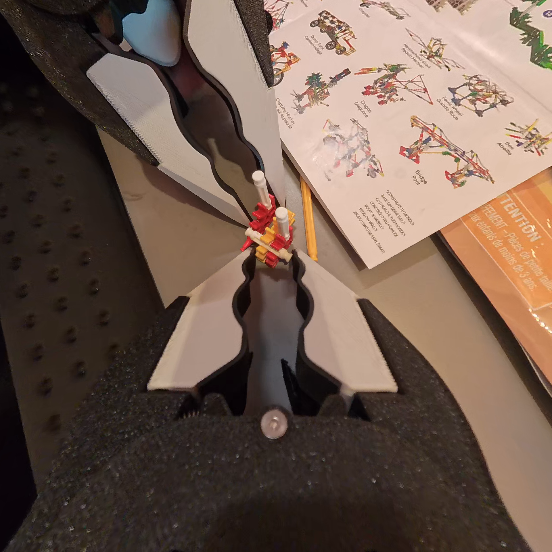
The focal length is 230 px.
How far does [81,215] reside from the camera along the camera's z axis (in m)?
0.158

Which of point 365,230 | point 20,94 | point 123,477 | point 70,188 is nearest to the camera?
point 123,477

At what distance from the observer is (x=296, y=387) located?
13.9cm

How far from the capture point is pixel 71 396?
13.4cm

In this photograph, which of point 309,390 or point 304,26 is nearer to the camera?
point 309,390

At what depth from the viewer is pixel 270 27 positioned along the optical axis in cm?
16.7

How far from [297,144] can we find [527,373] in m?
0.189

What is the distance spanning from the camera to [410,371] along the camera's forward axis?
0.220 feet

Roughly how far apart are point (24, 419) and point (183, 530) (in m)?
0.169

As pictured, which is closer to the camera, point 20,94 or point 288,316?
point 288,316

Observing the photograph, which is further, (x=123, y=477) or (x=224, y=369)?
(x=224, y=369)

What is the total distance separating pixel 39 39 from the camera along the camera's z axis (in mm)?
88

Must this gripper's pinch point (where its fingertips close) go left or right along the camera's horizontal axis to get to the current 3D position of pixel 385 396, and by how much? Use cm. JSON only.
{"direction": "right", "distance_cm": 2.8}

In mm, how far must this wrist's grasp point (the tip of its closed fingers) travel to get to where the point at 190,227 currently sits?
68

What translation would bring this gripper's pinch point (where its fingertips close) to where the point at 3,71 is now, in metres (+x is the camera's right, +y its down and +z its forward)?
(-0.226, -0.154, 0.039)

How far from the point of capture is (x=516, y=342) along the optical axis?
0.427 feet

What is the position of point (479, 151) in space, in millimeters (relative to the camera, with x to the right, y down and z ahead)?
(118, -72, 134)

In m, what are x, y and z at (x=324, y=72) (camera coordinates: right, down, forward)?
(0.034, -0.141, 0.161)

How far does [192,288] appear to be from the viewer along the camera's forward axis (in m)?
0.160

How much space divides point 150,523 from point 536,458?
18.2 centimetres

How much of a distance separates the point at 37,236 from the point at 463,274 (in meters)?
0.278

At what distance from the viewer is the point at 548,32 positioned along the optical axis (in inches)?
5.82

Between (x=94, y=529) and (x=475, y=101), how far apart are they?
0.238m

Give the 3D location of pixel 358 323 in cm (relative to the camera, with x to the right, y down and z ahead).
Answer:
(2.9, 1.7, 8.3)

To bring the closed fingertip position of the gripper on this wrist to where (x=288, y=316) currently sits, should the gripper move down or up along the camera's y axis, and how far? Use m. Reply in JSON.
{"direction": "down", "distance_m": 0.041}

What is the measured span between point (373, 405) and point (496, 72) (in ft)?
0.722

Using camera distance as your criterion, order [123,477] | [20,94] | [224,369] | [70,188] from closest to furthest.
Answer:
[123,477] → [224,369] → [70,188] → [20,94]
